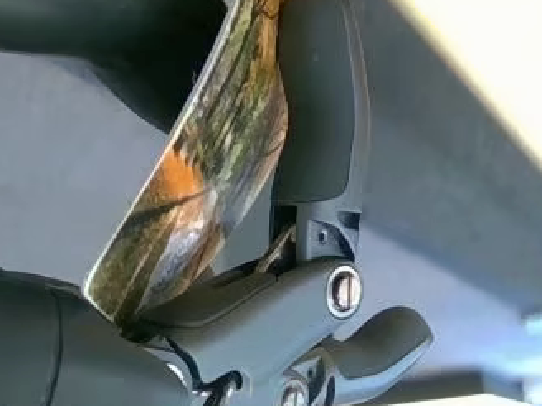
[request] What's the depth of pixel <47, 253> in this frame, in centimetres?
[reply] 283 centimetres.
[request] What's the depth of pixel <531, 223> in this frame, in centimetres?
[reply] 260 centimetres.
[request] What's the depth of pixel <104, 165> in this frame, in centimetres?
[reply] 209 centimetres.
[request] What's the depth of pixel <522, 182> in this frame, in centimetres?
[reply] 226 centimetres.
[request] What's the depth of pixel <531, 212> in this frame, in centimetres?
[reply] 251 centimetres.
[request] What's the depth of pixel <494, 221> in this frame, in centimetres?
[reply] 257 centimetres.
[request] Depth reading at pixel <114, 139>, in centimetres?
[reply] 194 centimetres.
